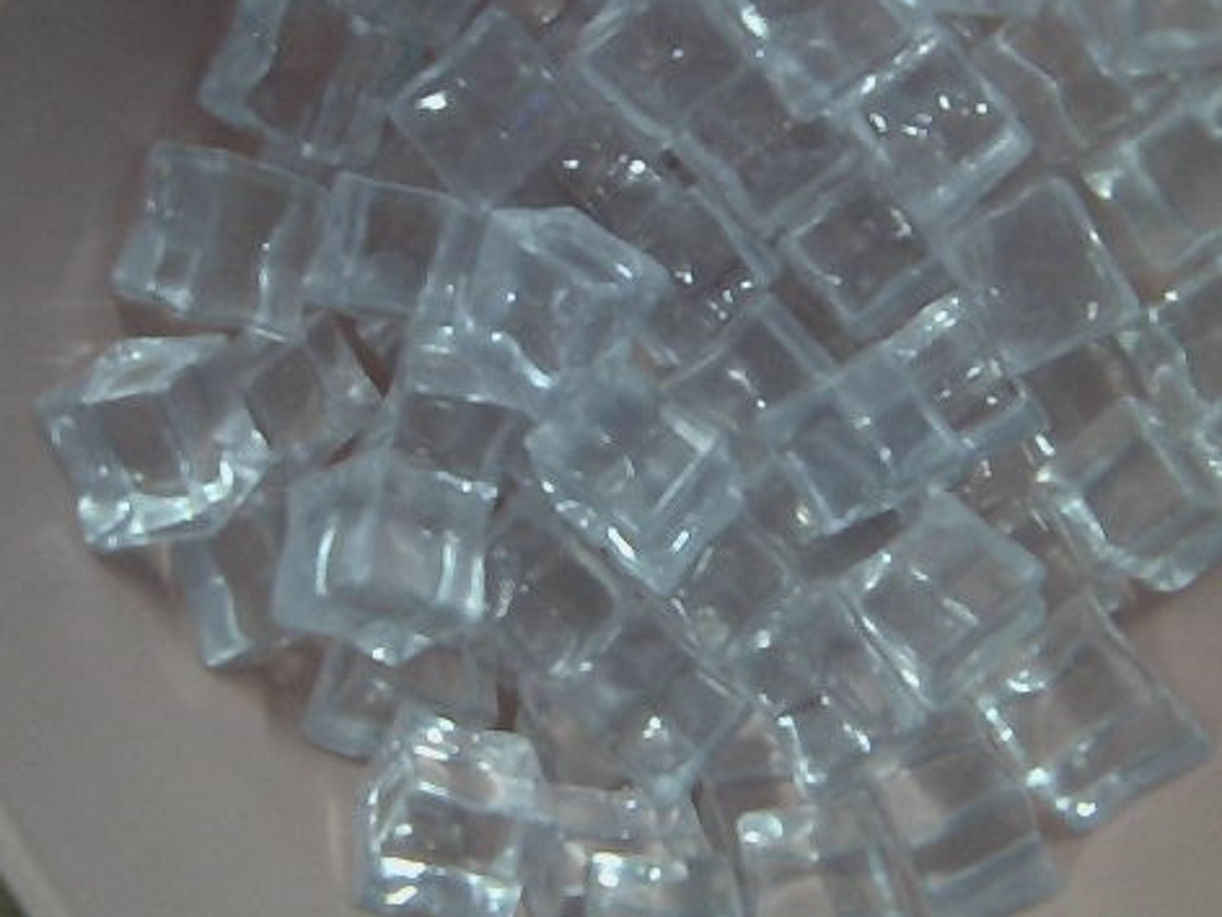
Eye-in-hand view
Operator: Does the settled cube at <229, 229> measure wider than 4 cm across?
Robot: No.
